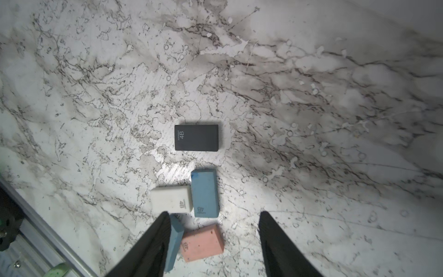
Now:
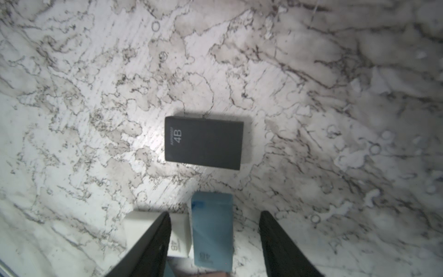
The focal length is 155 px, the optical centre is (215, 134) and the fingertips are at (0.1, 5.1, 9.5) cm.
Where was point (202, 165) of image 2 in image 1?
[196, 151]
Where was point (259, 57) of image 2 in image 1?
[223, 89]
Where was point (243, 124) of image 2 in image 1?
[218, 126]
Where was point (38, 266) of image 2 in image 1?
[89, 239]
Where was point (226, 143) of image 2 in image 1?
[208, 137]
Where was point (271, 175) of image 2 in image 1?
[236, 154]
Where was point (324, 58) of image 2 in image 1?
[256, 88]
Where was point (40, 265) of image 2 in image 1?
[90, 238]
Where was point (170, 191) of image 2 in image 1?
[179, 171]
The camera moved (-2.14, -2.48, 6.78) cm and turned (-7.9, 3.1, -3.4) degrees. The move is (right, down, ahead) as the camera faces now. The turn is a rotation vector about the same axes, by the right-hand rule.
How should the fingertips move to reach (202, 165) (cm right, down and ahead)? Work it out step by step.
Match in image 1: (196, 151)
Lens distortion: small
With the camera's turn undone = (196, 151) rotated by (7.9, -3.1, 3.4) degrees = (187, 128)
Disparity in y = 128 - 165 = -37 px
Pixels from centre = 128 - 134 = -6 px
Depth = (focal length * move down - pixels from centre * move ahead) / disparity = (155 * (-2.48) - (-6) * 6.78) / (-37) = (-384.4 - (-40.68)) / (-37) = -343.72 / (-37) = 9.3 cm
Right of the camera ≈ -0.8 cm
Down from the camera ≈ 1.7 cm
From the fingertips = (right, down, depth) - fingertips = (-0.8, 1.7, 9.3) - (0.1, 5.1, 9.5) = (-0.9, -3.4, -0.2) cm
Between the fingers? no
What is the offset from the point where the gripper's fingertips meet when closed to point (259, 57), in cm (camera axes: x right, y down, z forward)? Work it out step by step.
Match in image 1: (223, 89)
Lens distortion: small
With the camera's turn undone = (223, 89) rotated by (7.9, -3.1, 3.4) degrees = (218, 65)
Disparity in x = 218 - 259 = -41 px
Pixels from centre = 218 - 215 = 3 px
Depth = (focal length * move right - pixels from centre * move ahead) / disparity = (155 * (-2.14) - 3 * 6.78) / (-41) = (-331.7 - 20.34) / (-41) = -352.04 / (-41) = 8.6 cm
Right of the camera ≈ 2.4 cm
Down from the camera ≈ -4.0 cm
From the fingertips = (right, down, depth) - fingertips = (2.4, -4.0, 8.6) - (0.1, 5.1, 9.5) = (2.3, -9.1, -0.9) cm
Between the fingers? no
